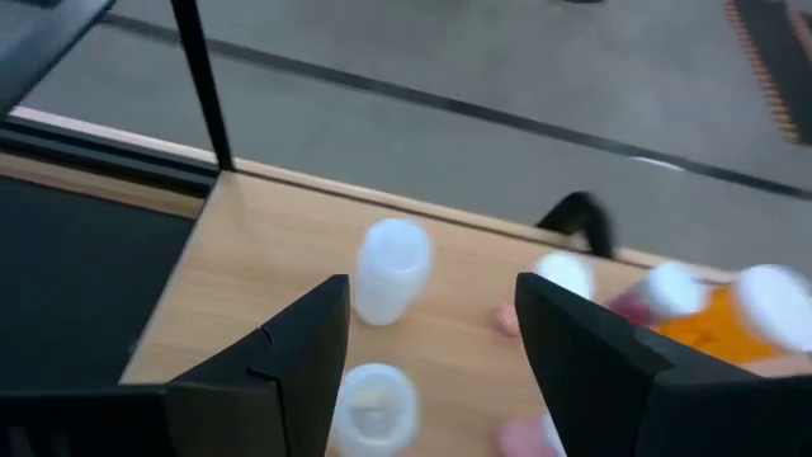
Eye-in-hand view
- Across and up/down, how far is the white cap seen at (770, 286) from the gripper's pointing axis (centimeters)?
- It's 17.3 centimeters right and 4.4 centimeters down in the gripper's frame.
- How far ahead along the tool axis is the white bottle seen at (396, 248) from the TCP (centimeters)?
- About 7.0 centimeters.
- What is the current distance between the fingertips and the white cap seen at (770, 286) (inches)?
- Around 7.8 inches, I'd say.
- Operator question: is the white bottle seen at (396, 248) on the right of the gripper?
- nope
